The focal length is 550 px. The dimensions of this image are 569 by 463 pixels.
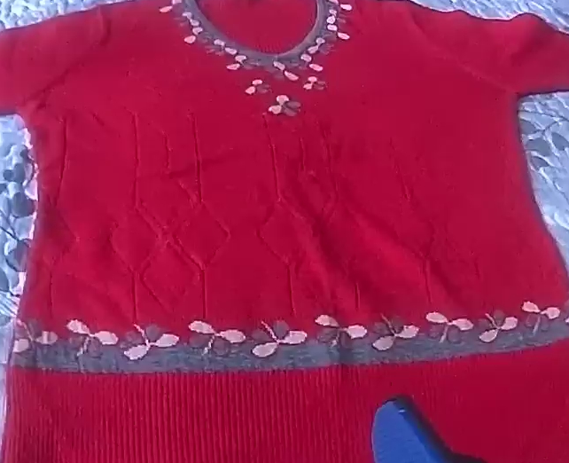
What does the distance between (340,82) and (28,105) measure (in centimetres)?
29.5

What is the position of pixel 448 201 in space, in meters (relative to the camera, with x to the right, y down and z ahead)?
(0.133, -0.024, 0.428)

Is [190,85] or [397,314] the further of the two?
[190,85]

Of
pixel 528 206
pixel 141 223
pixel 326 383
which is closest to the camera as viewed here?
pixel 326 383

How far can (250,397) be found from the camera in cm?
31.2

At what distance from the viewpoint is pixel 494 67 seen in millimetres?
553

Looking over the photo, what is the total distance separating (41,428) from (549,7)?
77.3 centimetres

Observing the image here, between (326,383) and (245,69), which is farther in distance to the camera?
(245,69)

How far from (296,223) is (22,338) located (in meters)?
0.204

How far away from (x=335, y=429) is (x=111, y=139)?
11.25 inches

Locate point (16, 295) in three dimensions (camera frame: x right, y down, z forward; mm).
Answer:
(-177, 43, 331)

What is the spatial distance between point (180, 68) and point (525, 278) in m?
0.361

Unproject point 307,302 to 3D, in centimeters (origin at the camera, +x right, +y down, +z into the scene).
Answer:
(1.5, 4.6, 35.4)

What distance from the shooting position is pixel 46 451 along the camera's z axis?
27.0 cm

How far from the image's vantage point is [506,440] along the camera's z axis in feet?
1.038

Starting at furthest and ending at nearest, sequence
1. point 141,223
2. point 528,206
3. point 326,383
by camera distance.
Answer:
point 528,206
point 141,223
point 326,383

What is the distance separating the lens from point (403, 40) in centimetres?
57.4

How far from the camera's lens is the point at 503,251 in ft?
1.322

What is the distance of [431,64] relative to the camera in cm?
54.8

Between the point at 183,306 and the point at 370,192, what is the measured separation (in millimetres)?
175

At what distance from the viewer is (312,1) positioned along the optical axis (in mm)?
610

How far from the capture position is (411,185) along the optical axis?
17.14 inches
